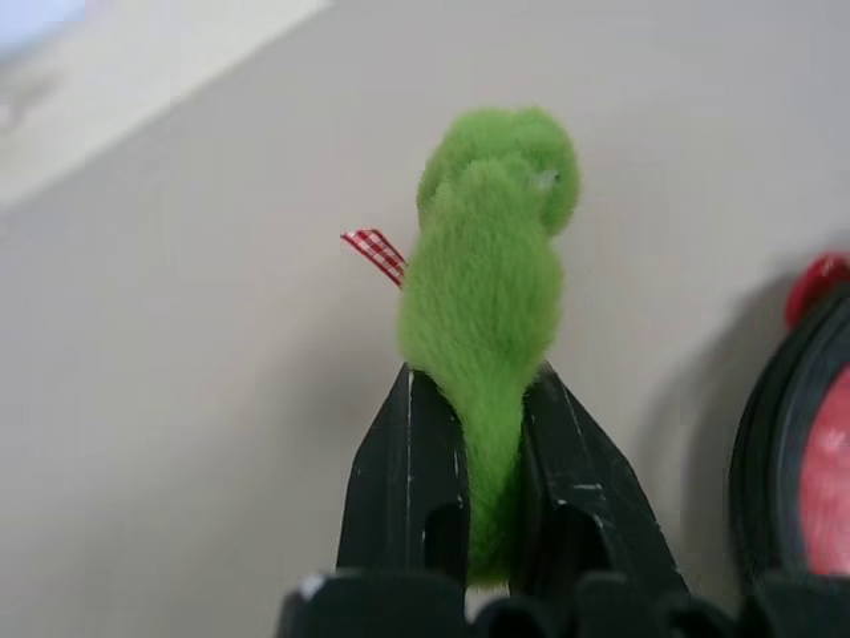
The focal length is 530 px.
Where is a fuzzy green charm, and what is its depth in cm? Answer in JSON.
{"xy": [480, 315], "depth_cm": 7.2}
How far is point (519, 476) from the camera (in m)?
0.07
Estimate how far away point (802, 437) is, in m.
0.12
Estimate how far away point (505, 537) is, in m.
0.07
